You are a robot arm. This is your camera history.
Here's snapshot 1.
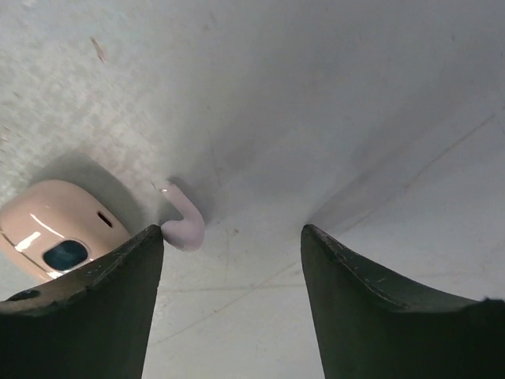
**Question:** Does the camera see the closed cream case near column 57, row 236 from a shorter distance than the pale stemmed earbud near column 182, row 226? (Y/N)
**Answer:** Y

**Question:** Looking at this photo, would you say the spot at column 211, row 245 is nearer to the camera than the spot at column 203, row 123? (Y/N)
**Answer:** N

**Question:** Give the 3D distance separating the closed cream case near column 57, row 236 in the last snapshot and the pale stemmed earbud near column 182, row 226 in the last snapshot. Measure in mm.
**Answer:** 49 mm

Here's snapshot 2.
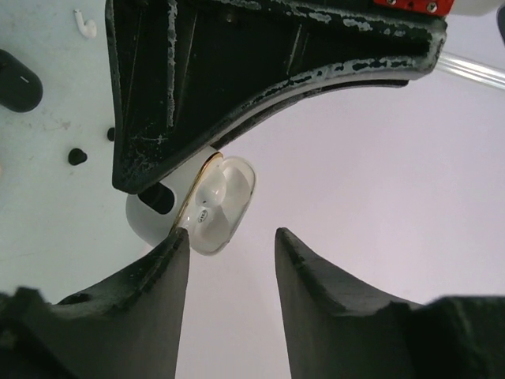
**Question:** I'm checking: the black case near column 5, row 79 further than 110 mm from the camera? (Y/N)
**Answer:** Y

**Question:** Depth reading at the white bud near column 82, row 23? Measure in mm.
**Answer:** 342 mm

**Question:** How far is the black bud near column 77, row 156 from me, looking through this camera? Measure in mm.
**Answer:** 405 mm

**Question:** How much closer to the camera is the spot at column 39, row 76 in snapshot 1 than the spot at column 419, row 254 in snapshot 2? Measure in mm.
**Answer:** 649 mm

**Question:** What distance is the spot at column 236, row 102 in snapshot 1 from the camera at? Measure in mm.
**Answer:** 118 mm

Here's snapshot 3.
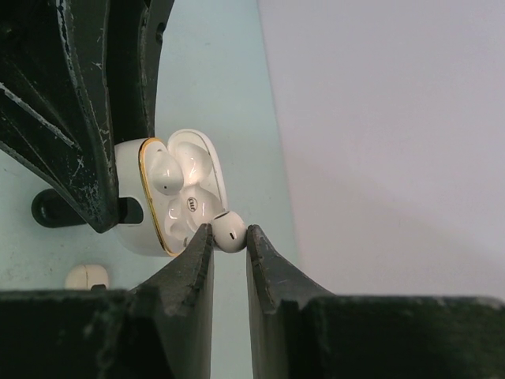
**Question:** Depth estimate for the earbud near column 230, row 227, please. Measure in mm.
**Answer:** 139 mm

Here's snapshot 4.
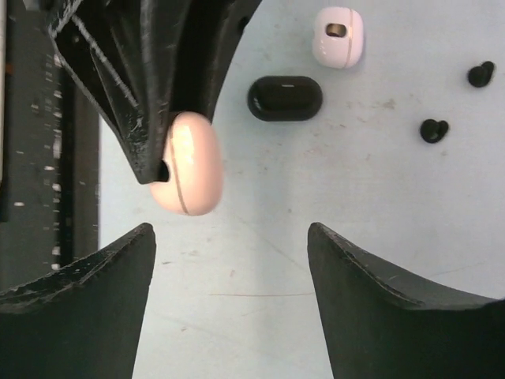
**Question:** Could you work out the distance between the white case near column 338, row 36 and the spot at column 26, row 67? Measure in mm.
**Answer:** 272 mm

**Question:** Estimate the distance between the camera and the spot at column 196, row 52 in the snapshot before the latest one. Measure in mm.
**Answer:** 595 mm

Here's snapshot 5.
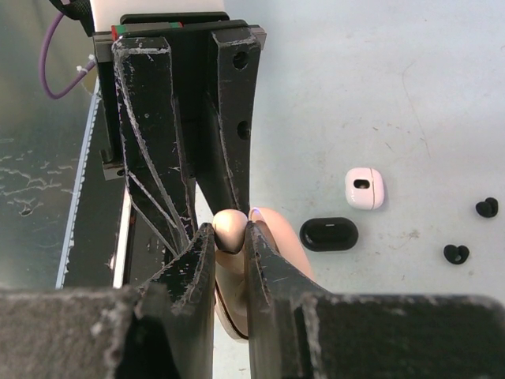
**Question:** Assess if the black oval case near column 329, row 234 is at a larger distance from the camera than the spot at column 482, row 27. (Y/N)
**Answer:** N

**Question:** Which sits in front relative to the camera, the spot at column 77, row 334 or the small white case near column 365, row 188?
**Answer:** the spot at column 77, row 334

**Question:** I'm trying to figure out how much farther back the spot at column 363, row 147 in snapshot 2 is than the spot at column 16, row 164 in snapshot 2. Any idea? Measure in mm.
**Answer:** 487 mm

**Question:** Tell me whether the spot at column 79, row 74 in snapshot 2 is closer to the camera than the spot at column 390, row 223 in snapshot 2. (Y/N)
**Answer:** Y

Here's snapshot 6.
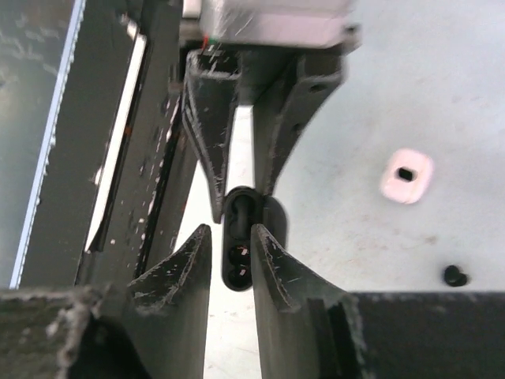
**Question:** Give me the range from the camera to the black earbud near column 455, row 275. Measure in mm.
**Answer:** 374 mm

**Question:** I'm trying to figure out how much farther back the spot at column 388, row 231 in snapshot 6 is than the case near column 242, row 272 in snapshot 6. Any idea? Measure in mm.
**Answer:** 163 mm

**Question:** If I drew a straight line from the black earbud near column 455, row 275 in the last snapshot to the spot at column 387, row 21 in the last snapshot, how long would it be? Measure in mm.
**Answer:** 278 mm

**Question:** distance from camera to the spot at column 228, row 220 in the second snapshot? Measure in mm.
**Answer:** 163 mm

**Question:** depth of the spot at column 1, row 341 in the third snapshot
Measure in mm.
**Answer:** 30 mm

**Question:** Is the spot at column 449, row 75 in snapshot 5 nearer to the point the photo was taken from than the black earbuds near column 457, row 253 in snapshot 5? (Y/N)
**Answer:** N

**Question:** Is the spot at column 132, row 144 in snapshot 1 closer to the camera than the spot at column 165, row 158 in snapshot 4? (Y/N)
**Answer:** Y

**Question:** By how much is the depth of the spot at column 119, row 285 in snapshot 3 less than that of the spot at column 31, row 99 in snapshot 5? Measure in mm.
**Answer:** 113 mm

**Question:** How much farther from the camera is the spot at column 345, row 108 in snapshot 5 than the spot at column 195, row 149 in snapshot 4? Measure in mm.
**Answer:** 336 mm

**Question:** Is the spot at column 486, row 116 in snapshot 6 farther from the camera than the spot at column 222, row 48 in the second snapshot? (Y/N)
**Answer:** Y

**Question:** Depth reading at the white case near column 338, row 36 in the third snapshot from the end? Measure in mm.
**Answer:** 301 mm

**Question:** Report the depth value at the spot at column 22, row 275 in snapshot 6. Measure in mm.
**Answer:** 349 mm

